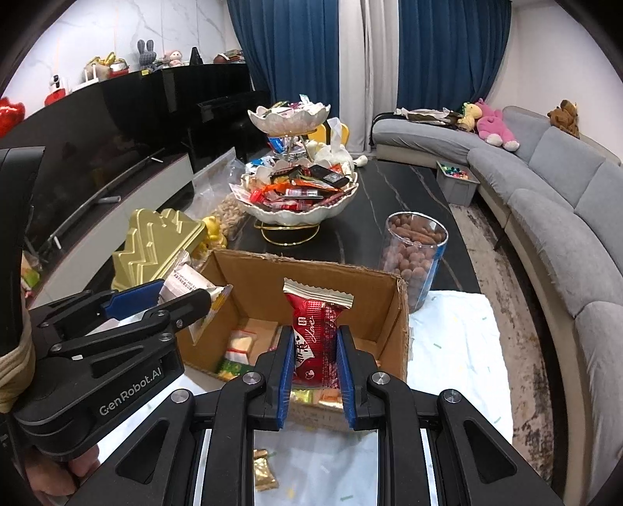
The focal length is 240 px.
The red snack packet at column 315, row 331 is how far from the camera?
11.1 cm

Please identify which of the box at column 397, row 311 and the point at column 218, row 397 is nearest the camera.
The point at column 218, row 397

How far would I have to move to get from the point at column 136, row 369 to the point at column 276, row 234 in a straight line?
51.4 cm

